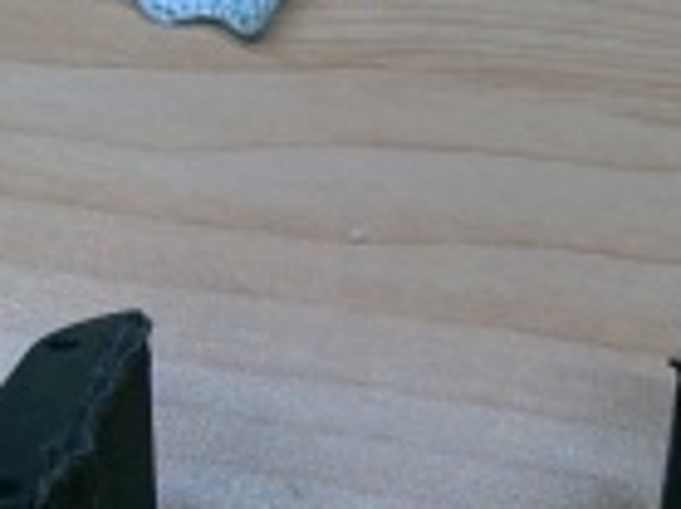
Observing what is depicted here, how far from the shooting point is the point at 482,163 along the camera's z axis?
14.2 centimetres

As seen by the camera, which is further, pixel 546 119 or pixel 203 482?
pixel 546 119

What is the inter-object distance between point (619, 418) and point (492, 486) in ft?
0.056

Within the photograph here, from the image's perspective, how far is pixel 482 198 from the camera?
138 mm

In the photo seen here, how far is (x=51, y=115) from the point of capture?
146 millimetres

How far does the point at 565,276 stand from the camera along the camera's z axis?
129 mm

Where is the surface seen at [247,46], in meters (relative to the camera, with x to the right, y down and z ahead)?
(-0.013, -0.029, 0.157)

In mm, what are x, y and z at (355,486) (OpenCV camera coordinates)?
(2, 24, 109)

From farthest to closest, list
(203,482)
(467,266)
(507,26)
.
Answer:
(507,26), (467,266), (203,482)

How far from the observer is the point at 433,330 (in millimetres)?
123

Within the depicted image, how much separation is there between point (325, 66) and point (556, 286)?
4.9 cm

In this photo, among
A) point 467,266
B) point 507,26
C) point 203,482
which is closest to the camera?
point 203,482

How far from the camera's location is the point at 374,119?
0.147m

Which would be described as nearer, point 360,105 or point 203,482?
point 203,482

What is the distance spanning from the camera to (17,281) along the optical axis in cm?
12.6

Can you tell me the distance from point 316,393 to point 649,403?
3.7cm

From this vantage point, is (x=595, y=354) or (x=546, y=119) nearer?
(x=595, y=354)

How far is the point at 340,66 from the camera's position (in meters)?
0.154

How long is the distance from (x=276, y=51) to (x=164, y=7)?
0.019m

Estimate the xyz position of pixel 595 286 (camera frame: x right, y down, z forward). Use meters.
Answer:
(0.031, 0.004, 0.128)

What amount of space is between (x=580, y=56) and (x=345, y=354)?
6.4cm

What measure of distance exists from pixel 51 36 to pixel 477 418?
86 mm

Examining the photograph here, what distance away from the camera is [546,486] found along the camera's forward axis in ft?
0.359
